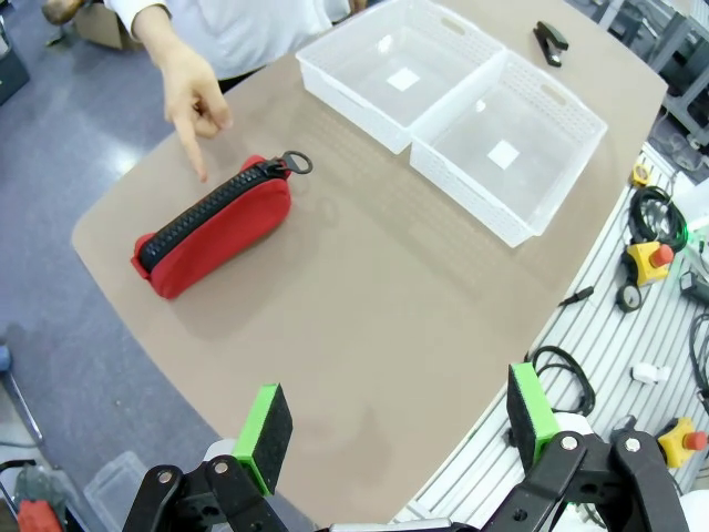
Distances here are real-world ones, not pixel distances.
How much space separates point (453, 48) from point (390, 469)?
68.7 cm

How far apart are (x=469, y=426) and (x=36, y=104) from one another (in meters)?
2.68

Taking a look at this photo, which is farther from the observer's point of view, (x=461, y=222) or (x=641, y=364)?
(x=641, y=364)

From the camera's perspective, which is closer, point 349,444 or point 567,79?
point 349,444

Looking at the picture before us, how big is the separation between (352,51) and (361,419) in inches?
22.53

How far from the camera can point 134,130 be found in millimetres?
1632

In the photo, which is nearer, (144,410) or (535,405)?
(535,405)

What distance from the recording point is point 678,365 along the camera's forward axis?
0.63 meters

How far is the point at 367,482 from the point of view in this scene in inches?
16.85

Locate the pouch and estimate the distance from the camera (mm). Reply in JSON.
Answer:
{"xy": [216, 227], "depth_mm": 434}

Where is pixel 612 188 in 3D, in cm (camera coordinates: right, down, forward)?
(44.4, -14.4, 58.9)

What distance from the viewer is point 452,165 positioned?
48.8cm

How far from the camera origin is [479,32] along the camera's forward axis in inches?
23.11

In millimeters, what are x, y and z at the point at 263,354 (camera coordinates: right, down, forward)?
(-112, 98, 468)

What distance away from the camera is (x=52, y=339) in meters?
1.30

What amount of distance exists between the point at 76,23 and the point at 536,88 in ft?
8.51

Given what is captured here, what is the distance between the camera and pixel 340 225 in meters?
0.53

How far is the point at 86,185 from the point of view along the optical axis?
152.9cm
